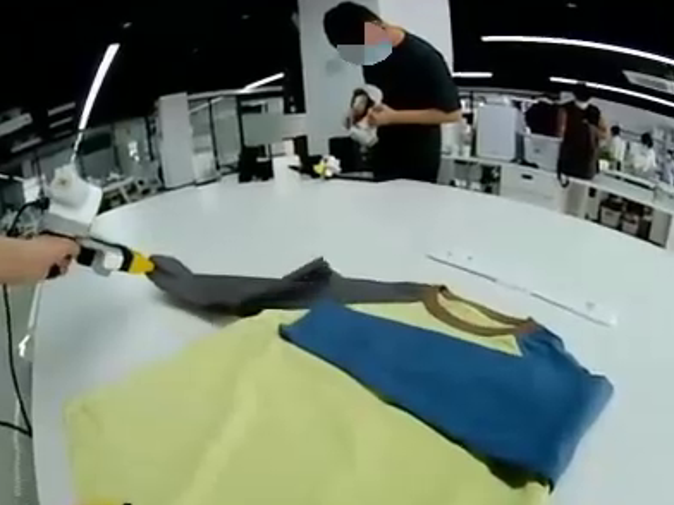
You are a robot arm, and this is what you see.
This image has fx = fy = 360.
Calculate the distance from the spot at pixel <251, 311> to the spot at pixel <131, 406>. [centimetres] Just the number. 18.5
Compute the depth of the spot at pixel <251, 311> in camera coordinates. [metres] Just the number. 0.423
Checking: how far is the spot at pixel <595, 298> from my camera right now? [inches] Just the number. 16.4
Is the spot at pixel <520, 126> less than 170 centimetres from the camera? no
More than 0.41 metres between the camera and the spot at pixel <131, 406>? no
